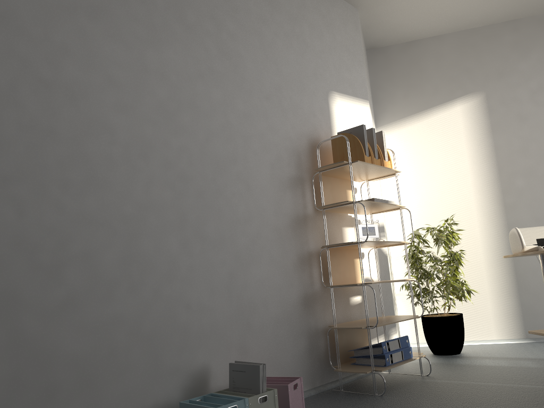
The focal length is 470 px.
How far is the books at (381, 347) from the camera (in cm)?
300.8
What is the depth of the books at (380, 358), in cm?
299.2
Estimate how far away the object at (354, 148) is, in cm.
319.0
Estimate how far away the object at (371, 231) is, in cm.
312.3
